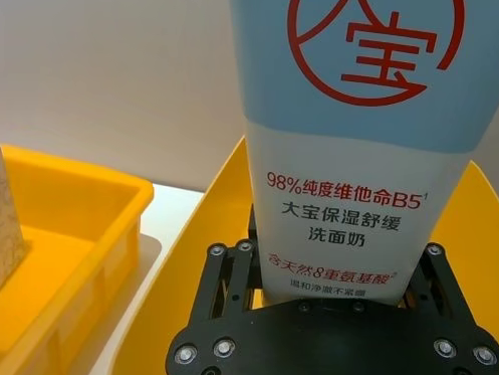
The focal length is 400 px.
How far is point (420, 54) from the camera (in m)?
0.074
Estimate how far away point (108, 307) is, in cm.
28.4
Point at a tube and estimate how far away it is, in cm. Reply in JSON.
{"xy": [390, 13], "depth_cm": 7.0}
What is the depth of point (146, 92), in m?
0.382
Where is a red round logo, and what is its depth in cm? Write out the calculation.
Pixel: (392, 82)
Opposite edges: (288, 18), (464, 18)
Size in the image = 464 - 288 = 176 px
Actual size: about 3.1 cm
Depth = focal length * actual size / size in the image = 400 * 3.1 / 176 = 7.0 cm
